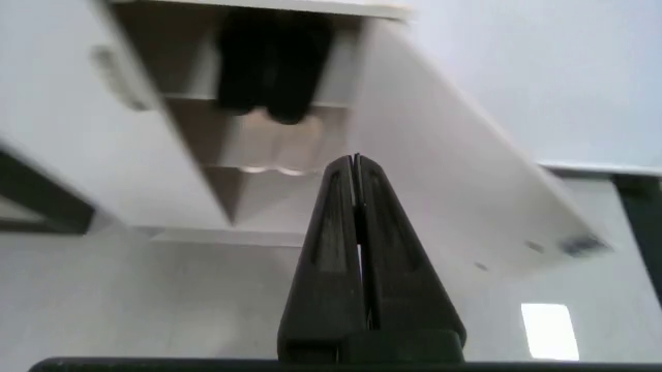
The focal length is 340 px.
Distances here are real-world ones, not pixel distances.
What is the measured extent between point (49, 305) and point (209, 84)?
0.86 metres

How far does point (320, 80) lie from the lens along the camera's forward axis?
21.87 inches

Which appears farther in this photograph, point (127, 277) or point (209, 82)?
point (127, 277)

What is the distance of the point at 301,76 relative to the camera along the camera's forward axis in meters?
0.54

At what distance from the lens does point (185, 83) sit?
0.54 m

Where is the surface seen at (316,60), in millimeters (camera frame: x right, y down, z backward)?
(-21, -203, -548)

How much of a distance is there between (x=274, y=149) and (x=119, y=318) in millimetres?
679

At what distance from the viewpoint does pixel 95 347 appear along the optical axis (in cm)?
90.3

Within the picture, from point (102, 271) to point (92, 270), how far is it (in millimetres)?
30

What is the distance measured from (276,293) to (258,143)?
490mm

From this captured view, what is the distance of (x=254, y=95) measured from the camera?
521 millimetres

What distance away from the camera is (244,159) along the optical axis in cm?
74.3

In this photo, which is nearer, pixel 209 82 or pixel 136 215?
pixel 209 82

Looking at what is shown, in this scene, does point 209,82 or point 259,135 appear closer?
point 209,82

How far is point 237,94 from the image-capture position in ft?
1.70

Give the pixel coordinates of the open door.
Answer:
(465, 196)

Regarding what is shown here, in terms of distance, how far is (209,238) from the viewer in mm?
1059

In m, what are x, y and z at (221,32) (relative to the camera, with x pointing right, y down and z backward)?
(-0.177, -0.253, -0.556)
